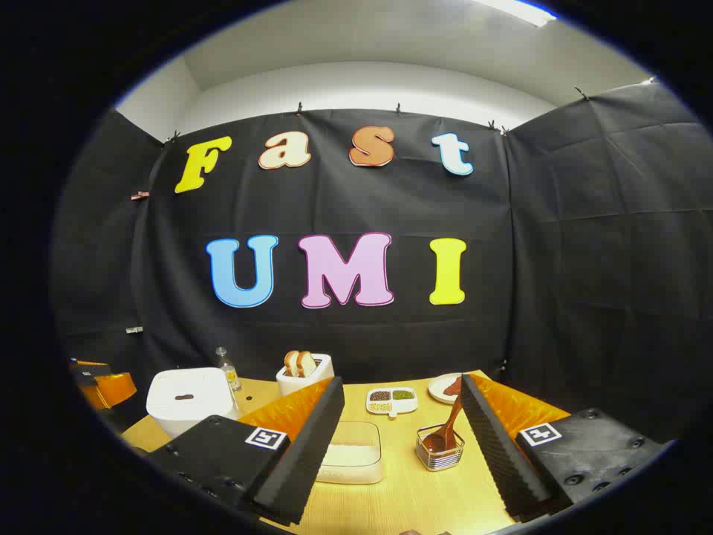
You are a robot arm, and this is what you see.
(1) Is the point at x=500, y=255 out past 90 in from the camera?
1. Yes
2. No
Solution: 2
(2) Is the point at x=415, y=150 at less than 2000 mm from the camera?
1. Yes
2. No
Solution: 1
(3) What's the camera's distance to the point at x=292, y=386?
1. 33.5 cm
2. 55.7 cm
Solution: 2
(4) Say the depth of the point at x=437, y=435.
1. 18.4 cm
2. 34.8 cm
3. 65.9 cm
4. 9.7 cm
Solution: 2
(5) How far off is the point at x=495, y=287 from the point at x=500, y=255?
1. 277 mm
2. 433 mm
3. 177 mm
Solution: 3
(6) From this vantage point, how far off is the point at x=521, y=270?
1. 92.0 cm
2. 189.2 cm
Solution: 1
